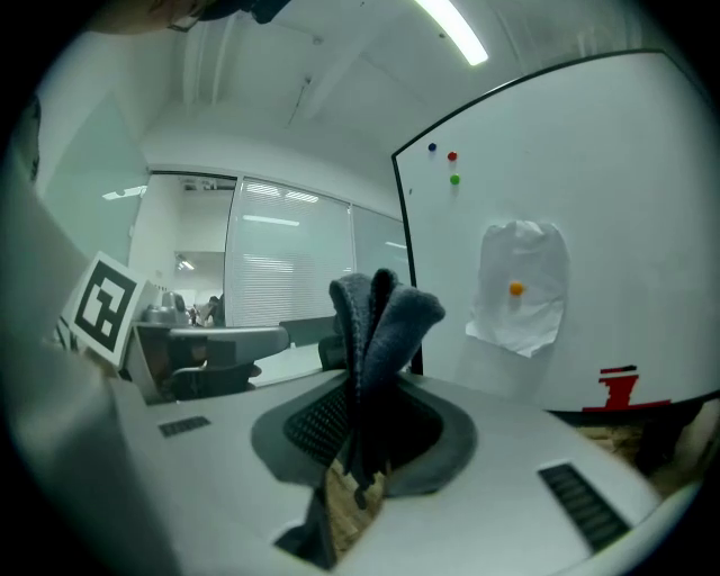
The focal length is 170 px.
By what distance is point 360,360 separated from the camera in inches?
3.40

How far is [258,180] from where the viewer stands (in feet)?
4.431

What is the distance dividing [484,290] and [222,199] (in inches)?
80.55

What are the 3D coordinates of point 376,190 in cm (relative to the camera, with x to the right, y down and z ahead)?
(16.1, -145.1, 233.2)

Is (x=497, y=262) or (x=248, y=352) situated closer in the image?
(x=248, y=352)

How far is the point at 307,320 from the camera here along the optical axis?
5.087 feet

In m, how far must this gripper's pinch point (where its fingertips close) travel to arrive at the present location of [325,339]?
0.850

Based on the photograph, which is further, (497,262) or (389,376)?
(497,262)

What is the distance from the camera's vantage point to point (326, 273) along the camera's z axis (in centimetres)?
175.0

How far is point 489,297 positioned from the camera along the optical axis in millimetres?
358

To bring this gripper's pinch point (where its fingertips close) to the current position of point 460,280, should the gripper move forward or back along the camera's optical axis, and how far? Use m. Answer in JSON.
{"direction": "forward", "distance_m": 0.313}

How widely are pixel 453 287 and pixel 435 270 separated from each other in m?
0.075

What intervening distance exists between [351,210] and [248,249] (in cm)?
128.8

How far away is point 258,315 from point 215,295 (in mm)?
432

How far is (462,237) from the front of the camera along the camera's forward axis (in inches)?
16.23

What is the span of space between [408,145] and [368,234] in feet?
5.405

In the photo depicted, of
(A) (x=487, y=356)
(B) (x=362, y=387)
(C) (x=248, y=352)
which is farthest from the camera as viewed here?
(A) (x=487, y=356)

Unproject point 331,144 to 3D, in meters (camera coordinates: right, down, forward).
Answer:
(-0.471, -1.974, 1.909)

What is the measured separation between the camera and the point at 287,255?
4.964 ft

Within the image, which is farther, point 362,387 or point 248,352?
point 248,352

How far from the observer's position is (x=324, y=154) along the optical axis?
6.031ft

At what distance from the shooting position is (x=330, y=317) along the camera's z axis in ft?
5.581

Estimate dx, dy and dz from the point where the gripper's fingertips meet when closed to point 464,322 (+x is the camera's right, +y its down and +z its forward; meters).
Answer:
(0.269, 0.039, 0.304)

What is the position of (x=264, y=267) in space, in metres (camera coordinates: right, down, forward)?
(-0.894, -0.183, 1.376)

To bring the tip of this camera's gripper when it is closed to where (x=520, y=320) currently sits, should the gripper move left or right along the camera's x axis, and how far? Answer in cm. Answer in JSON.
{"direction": "right", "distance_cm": 35.5}

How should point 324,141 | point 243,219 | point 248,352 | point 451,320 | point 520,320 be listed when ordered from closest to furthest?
point 248,352 < point 520,320 < point 451,320 < point 243,219 < point 324,141

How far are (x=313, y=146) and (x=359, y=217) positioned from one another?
3.670ft
